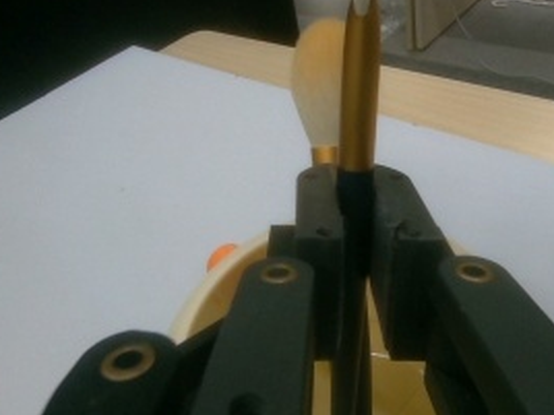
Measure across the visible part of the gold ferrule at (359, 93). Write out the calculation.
Physical size ≈ 3.1 cm
Opposite edges: (355, 170), (364, 16)
Size in the image = √((364 − 355)² + (170 − 16)²) = 154 px
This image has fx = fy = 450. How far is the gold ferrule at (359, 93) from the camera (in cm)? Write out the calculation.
Distance from the camera = focal length × physical size / size in the image = 450 × 3.1 / 154 = 9.1 cm
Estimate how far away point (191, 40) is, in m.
0.586
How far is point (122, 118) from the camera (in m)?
0.425
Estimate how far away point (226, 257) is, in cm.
14.1
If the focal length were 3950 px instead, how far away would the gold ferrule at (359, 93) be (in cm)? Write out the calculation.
Distance from the camera = focal length × physical size / size in the image = 3950 × 3.1 / 154 = 79.5 cm
